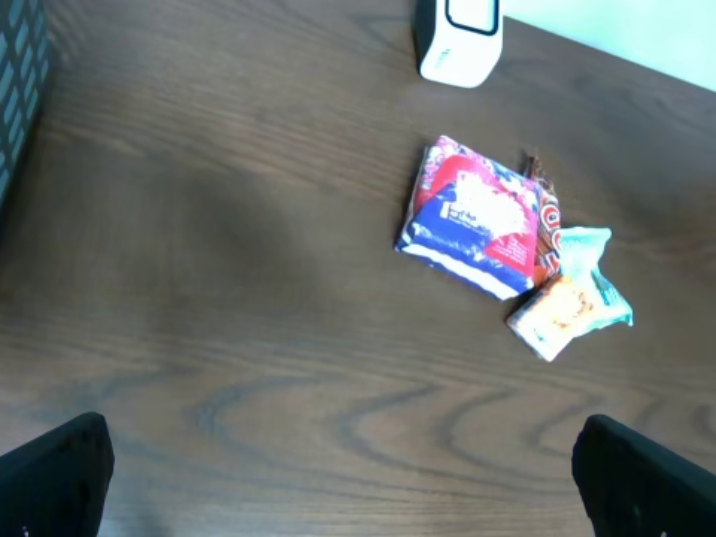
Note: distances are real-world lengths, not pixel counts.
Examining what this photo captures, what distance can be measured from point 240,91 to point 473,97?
288mm

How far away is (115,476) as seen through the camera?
0.334 meters

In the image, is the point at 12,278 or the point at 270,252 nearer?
the point at 12,278

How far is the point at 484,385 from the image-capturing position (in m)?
0.469

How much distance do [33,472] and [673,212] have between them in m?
0.773

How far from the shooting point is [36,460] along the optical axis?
0.238 feet

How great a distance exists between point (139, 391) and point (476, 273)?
0.314 metres

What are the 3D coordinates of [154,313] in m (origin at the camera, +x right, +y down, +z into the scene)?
(-0.163, 0.036, 0.381)

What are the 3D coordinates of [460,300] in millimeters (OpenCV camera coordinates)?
(102, 32, 492)

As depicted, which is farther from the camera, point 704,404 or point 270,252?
point 704,404

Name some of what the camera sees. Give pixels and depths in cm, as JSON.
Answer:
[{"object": "white barcode scanner", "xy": [458, 36], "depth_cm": 53.5}, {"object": "purple-and-red packet", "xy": [475, 217], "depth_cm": 45.5}]

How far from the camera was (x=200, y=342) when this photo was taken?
386 millimetres

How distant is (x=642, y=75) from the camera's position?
76.0 centimetres

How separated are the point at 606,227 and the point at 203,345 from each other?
499 millimetres

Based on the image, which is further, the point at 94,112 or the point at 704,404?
the point at 704,404

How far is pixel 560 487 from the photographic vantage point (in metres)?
0.462

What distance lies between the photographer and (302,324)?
1.388 ft

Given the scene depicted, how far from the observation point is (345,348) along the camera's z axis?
1.412ft
